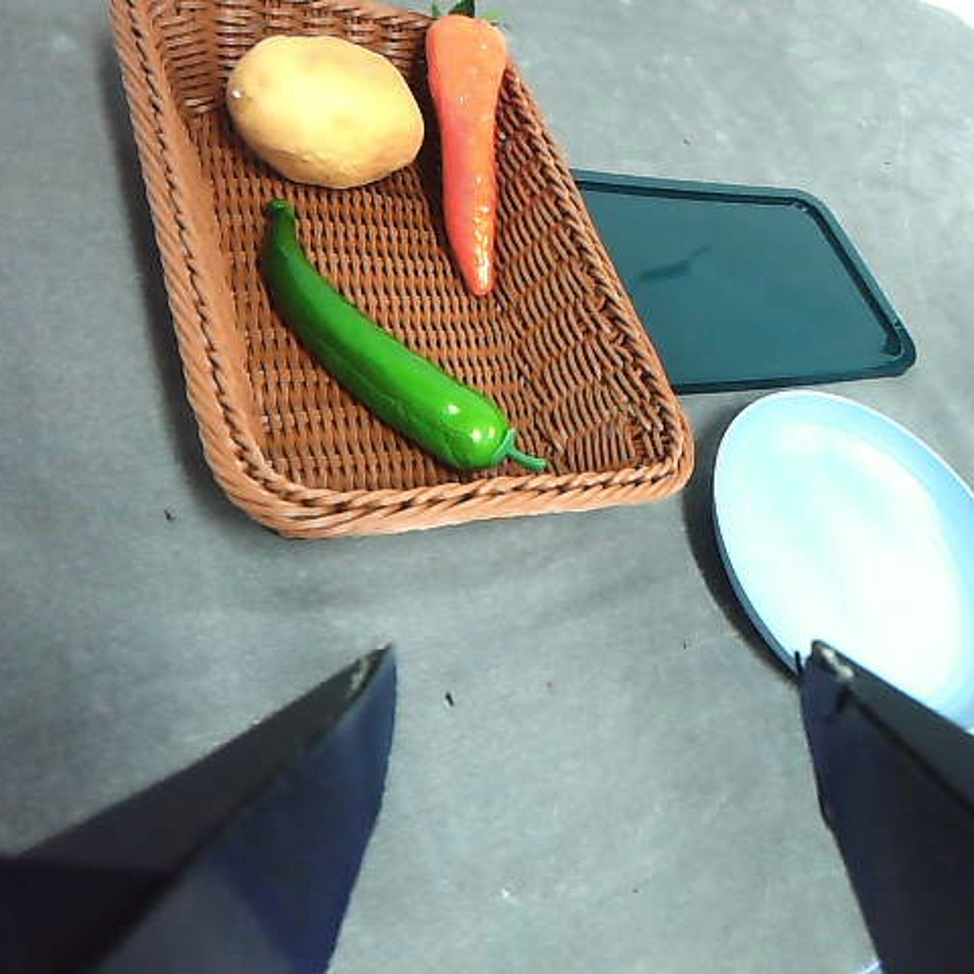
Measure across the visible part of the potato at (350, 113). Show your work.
Actual size ≈ 8.3 cm
Opposite edges: (227, 109), (420, 116)
Apparent size = √((420 − 227)² + (116 − 109)²) = 193 px
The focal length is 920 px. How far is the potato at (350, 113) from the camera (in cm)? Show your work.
Depth = focal length × actual size ÷ apparent size = 920 × 8.3 ÷ 193 = 39.6 cm
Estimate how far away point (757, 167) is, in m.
0.664
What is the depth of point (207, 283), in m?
0.324
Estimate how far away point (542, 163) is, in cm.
45.2
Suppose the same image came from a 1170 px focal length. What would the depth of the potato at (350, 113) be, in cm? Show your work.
Depth = focal length × actual size ÷ apparent size = 1170 × 8.3 ÷ 193 = 50.3 cm
